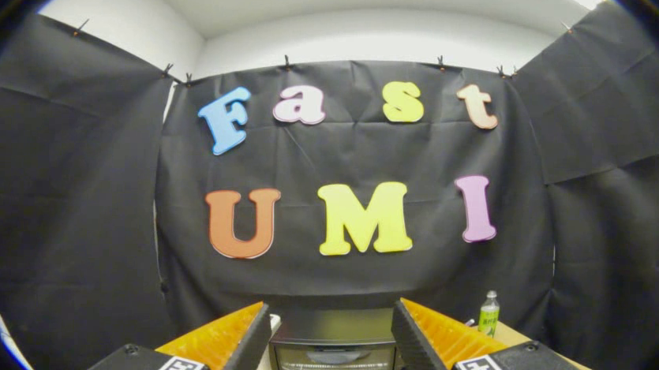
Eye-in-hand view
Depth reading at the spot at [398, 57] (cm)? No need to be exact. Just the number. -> 124
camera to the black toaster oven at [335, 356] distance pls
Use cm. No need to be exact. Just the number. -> 40
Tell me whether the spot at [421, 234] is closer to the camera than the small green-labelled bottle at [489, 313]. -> No.
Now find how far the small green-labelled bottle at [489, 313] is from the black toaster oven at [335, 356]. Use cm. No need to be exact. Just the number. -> 46
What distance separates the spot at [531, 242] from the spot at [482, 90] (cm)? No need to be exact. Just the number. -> 92
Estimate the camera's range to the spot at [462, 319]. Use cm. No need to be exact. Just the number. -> 77
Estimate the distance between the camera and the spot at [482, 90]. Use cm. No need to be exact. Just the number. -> 109
